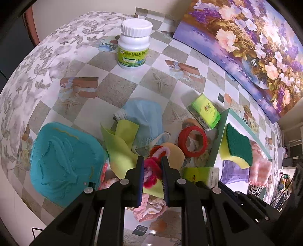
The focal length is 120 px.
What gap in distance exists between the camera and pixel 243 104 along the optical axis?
279mm

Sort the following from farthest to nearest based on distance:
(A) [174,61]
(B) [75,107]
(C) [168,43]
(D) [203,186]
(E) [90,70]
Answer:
(C) [168,43] → (A) [174,61] → (E) [90,70] → (B) [75,107] → (D) [203,186]

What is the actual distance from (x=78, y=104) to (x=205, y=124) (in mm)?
240

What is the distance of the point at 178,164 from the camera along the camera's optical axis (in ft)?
0.553

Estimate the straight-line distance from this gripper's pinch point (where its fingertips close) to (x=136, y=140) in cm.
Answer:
5.4

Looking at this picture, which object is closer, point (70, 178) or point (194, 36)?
point (70, 178)

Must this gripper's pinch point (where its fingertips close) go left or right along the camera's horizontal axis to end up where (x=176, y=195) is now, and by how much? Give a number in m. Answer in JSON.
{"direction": "right", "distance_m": 0.018}

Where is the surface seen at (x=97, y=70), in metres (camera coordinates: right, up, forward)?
(-0.112, 0.124, 0.202)

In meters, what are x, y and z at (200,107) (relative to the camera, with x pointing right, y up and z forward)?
(0.092, 0.043, 0.201)

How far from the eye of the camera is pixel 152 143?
0.535ft

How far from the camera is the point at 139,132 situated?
17.4 cm

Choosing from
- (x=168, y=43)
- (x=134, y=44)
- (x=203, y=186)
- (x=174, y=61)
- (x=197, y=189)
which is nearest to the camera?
(x=197, y=189)

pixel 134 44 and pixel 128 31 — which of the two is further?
pixel 134 44

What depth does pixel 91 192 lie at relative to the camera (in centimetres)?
6.5

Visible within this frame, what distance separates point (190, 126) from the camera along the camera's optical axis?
0.195 metres

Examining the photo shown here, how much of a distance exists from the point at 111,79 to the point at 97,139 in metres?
0.116

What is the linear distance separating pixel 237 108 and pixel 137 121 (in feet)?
0.962

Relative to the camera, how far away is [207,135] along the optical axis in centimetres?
21.7

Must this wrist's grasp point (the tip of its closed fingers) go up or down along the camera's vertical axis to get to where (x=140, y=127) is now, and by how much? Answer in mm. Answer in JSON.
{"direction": "up", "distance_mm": 38}

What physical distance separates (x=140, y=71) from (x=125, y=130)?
14.0cm

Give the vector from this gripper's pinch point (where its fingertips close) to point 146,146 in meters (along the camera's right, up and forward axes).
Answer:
(-0.007, 0.011, 0.040)

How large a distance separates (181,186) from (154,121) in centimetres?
12.0

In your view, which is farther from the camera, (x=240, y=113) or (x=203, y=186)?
(x=240, y=113)

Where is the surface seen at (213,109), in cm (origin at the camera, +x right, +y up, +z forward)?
(12.7, 4.2, 20.8)

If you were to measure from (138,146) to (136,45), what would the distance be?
166 millimetres

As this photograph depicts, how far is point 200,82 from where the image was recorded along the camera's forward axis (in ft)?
0.823

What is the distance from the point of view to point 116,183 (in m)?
0.077
